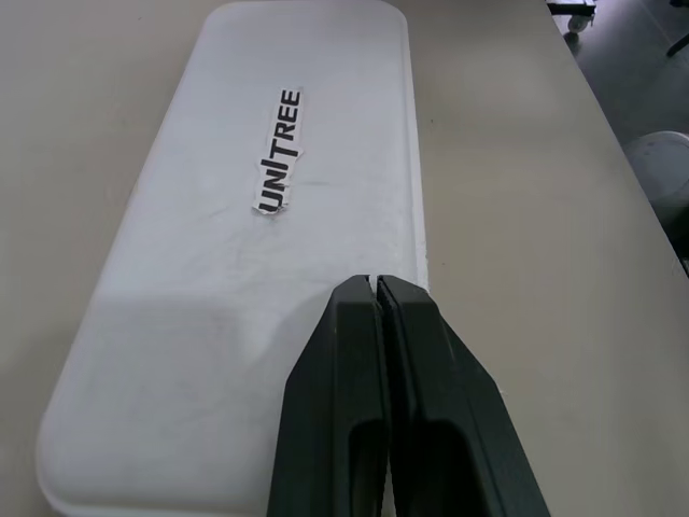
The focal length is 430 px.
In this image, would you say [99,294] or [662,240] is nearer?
[99,294]

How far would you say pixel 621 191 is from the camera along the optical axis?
17.7cm

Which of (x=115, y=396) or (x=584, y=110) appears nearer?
(x=115, y=396)

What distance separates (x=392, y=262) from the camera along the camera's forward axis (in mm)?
106

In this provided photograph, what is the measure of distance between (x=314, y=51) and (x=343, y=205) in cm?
6.6

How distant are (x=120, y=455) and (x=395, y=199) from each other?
0.282ft

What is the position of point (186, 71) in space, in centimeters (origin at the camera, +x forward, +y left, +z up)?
(14.0, 5.2, 6.3)

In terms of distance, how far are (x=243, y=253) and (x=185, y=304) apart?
0.059 ft

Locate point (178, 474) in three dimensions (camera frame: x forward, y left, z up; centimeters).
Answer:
(7.7, 3.0, -3.9)

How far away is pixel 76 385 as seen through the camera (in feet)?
0.28

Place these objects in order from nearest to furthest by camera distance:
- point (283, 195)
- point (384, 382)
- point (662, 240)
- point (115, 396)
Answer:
point (384, 382)
point (115, 396)
point (283, 195)
point (662, 240)

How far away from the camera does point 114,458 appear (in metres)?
0.08

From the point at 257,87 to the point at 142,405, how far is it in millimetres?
98

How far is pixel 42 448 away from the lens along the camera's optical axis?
81 mm

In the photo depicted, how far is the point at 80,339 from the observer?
3.69 inches

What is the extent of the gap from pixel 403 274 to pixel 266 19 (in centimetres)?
11.2

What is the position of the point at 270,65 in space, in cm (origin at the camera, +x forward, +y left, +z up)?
(13.9, 2.4, 6.4)

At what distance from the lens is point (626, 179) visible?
0.18 meters

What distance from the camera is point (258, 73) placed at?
13.6cm

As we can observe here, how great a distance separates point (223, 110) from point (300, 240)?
5.3 centimetres

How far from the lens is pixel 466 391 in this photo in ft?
0.21

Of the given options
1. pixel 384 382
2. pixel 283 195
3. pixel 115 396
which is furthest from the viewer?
pixel 283 195
